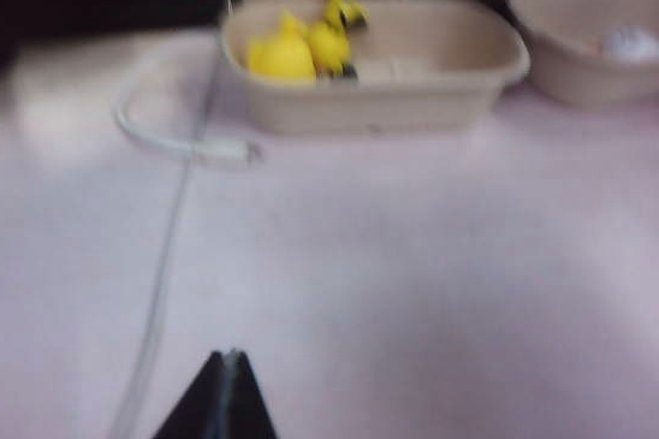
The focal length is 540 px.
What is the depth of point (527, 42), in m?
0.363
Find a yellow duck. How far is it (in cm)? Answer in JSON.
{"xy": [280, 57], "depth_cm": 31.6}
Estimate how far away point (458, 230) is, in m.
0.279
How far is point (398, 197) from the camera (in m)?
0.296
